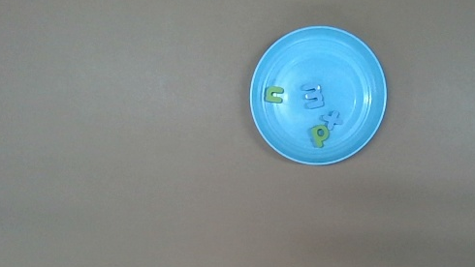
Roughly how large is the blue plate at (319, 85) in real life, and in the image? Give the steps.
True span ≈ 19.8 cm
Edges: (269, 144), (366, 47)
Span in the image = √((366 − 269)² + (144 − 47)²) = 137 px
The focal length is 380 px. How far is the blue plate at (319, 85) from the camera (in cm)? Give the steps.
Distance from the camera = focal length × true span / span in the image = 380 × 19.8 / 137 = 54.9 cm
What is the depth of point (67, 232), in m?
0.619
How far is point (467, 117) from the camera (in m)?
0.572
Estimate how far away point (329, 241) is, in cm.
60.9
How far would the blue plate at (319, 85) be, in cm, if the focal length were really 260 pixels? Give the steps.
Distance from the camera = focal length × true span / span in the image = 260 × 19.8 / 137 = 37.6 cm
